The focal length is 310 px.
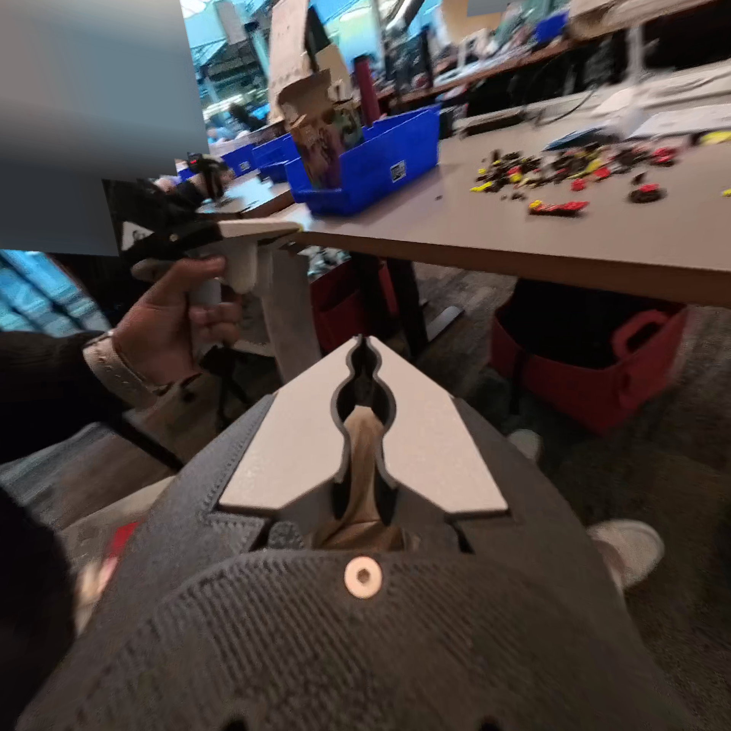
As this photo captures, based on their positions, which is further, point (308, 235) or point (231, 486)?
point (308, 235)

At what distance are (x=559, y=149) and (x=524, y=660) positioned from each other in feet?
2.351

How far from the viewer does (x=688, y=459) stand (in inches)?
29.74

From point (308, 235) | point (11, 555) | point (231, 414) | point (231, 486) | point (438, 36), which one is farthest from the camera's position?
point (438, 36)

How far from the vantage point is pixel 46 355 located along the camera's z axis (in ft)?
0.872

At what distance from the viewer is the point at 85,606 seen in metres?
0.208

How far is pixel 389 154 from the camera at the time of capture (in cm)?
60.2

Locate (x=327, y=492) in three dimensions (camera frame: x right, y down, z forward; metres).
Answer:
(-0.008, 0.028, 0.069)

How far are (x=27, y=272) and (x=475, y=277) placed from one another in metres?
4.068

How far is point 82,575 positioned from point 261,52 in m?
6.521

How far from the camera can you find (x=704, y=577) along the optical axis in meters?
0.613

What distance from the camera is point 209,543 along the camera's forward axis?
0.058 metres

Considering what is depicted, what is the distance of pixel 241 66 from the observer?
174.06 inches

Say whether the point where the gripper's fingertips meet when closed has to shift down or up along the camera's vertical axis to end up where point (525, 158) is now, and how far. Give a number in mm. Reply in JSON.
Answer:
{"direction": "up", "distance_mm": 357}

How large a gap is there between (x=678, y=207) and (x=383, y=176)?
0.470 m

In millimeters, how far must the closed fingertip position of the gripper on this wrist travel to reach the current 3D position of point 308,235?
565

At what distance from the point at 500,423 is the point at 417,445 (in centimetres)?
101.2

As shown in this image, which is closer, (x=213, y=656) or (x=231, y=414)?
(x=213, y=656)

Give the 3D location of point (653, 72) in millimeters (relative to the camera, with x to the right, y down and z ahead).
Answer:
(1671, -1702, 1779)

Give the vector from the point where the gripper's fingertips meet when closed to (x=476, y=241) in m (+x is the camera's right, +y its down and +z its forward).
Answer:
(0.140, -0.142, 0.234)

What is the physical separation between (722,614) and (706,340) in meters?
0.774

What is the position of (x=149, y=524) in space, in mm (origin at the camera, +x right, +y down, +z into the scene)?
(-43, 32, 61)

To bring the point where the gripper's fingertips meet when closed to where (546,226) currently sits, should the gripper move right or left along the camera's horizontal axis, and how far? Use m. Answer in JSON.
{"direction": "right", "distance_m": 0.213}

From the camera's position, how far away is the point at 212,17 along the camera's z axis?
4124mm

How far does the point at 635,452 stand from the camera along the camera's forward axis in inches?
31.66

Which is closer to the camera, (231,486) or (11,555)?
(231,486)

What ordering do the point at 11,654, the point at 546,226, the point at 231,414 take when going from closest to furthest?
the point at 11,654
the point at 546,226
the point at 231,414
